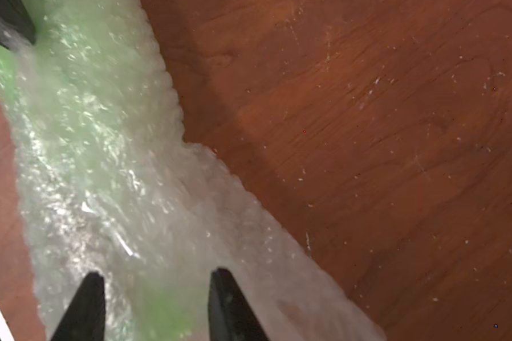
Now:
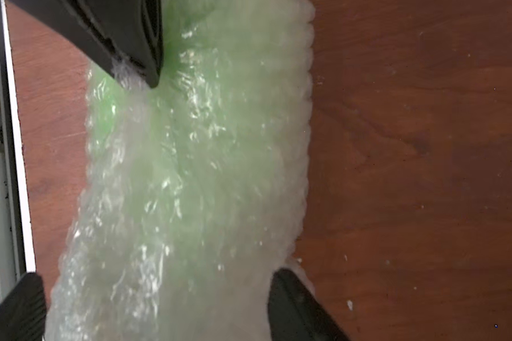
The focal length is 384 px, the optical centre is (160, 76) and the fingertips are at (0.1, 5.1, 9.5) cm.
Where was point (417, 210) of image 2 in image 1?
[247, 94]
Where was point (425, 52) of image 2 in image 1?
out of view
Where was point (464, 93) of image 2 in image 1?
[244, 8]
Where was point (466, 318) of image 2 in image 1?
[301, 149]
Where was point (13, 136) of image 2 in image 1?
out of view
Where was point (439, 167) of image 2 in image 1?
[248, 61]
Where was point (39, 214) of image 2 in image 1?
out of view
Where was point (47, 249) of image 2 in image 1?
out of view
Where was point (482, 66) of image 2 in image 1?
out of view
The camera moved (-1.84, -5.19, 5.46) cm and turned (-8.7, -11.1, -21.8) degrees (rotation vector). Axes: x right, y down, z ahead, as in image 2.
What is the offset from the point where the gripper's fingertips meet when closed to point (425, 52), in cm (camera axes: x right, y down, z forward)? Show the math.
Same point in image 1: out of view, so can't triangulate
Depth by eye: about 17.7 cm
Right of the camera = (x - centre x) * depth / focal length = (425 - 160) * 17.7 / 384 = 12.2 cm
Down from the camera = (y - centre y) * depth / focal length = (52 - 76) * 17.7 / 384 = -1.1 cm
Offset = (right, down, depth) - fingertips = (12.2, -1.1, 17.7) - (0.1, 5.1, 9.5) = (12.1, -6.2, 8.2) cm
Between the fingers? no
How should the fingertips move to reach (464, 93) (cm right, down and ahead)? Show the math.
Same point in image 1: (244, 8)
Lens distortion: small
Without the rotation = (244, 8) rotated by (8.7, 11.1, 21.8) degrees = (363, -5)
Disparity in x = 363 - 464 = -101 px
Pixels from centre = 363 - 160 = 203 px
Depth = (focal length * move right - pixels from centre * move ahead) / disparity = (384 * (-1.84) - 203 * 5.46) / (-101) = (-706.56 - 1108.38) / (-101) = -1814.94 / (-101) = 18.0 cm
Right of the camera = (x - centre x) * depth / focal length = (464 - 160) * 18.0 / 384 = 14.2 cm
Down from the camera = (y - centre y) * depth / focal length = (93 - 76) * 18.0 / 384 = 0.8 cm
Offset = (right, down, depth) - fingertips = (14.2, 0.8, 18.0) - (0.1, 5.1, 9.5) = (14.1, -4.3, 8.5) cm
Between the fingers? no
